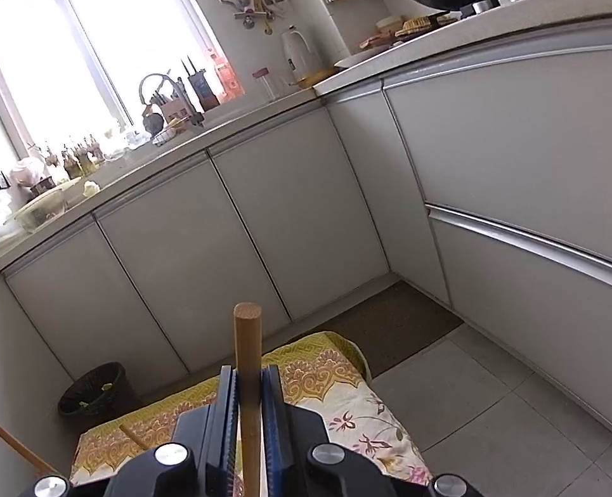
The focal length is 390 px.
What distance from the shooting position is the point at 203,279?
1.22 metres

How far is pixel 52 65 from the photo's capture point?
1.46m

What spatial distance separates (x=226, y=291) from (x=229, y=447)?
1.20 metres

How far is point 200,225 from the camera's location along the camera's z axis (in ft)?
3.86

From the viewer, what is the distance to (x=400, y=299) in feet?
4.50

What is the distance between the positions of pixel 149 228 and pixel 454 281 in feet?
2.94

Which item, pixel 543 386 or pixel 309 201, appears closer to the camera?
pixel 543 386

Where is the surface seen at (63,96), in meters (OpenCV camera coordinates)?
(-1.127, -0.770, 1.513)

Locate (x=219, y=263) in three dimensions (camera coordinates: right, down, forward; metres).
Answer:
(-0.275, 0.046, 1.223)

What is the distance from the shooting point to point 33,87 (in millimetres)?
1456

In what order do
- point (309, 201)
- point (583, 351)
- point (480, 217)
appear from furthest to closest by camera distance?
point (309, 201) > point (480, 217) > point (583, 351)

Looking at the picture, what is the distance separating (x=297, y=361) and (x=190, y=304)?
0.61 meters

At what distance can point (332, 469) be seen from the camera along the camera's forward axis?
0.07m

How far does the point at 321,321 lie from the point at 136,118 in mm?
1228

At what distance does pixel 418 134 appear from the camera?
82.3 cm

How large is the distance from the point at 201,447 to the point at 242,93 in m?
1.73

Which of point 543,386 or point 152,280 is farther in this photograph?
point 152,280

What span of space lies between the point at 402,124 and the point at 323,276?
0.64 m

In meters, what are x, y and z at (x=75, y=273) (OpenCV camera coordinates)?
(-0.726, 0.069, 1.087)

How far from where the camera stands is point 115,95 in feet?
5.19

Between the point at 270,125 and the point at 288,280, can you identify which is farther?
the point at 288,280

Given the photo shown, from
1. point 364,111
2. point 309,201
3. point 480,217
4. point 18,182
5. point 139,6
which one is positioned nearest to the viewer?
point 480,217

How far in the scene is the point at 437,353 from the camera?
1046 mm
